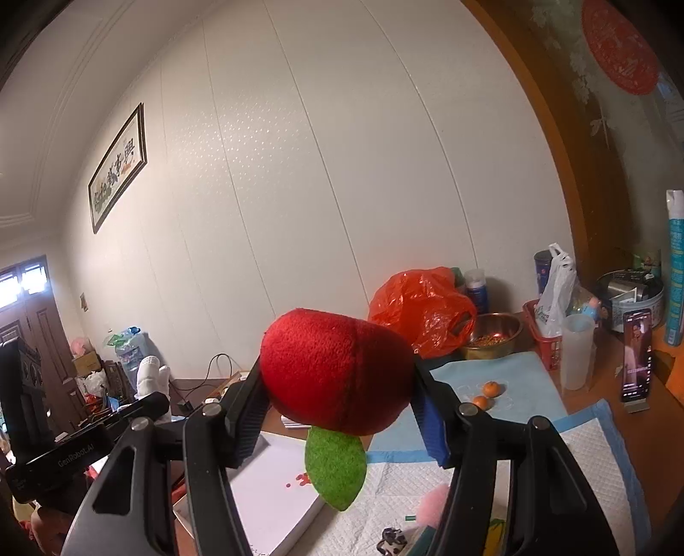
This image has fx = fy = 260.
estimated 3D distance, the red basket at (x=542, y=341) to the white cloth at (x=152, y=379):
64.1 cm
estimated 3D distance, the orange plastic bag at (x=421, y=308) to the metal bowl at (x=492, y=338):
23.2 cm
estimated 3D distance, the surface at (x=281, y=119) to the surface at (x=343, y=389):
102.9 cm
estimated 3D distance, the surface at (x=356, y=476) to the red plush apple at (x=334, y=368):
5.6 cm
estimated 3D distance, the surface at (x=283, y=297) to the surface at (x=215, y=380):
66.8 cm
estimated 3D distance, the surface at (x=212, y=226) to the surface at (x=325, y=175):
56.4 cm
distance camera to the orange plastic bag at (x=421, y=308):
63.5 cm
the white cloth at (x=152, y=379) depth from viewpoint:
17.7 cm
